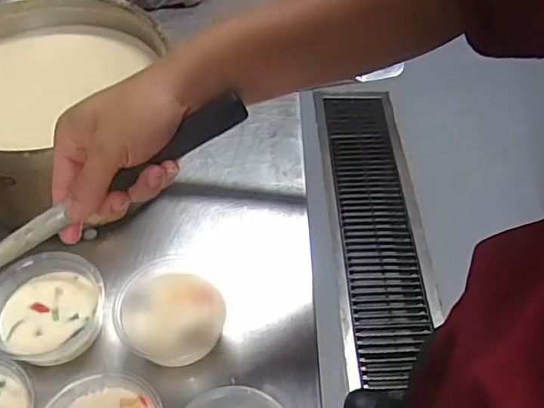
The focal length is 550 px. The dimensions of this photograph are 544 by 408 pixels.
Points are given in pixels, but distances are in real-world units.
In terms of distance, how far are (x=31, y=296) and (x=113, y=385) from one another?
126 millimetres

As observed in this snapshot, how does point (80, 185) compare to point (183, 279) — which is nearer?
point (80, 185)

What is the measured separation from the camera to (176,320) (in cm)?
51.4

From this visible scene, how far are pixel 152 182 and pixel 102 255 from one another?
0.257 metres

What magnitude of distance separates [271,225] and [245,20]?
0.292 meters

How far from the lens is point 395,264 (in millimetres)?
1631

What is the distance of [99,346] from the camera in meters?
0.526

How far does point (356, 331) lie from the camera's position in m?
1.480

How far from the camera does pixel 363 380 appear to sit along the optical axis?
1390mm

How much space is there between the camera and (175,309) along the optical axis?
518 millimetres

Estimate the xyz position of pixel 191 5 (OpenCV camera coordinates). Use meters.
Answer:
(-0.125, -0.310, 0.860)

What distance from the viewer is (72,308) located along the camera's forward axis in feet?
1.690

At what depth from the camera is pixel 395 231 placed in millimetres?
1719

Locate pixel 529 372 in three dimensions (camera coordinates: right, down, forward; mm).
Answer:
(148, 97, 306)

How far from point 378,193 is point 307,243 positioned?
48.49 inches

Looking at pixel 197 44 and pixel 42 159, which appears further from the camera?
pixel 42 159

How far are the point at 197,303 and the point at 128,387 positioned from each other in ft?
0.321

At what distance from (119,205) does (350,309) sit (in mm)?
1217

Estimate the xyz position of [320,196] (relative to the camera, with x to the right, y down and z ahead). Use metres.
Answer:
(0.150, -0.025, 1.676)

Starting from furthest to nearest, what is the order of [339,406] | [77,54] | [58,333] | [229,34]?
[339,406] → [77,54] → [58,333] → [229,34]

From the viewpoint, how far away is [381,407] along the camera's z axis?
1271mm

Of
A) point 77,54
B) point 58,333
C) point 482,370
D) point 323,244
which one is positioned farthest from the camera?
point 323,244

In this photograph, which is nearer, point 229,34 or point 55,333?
point 229,34
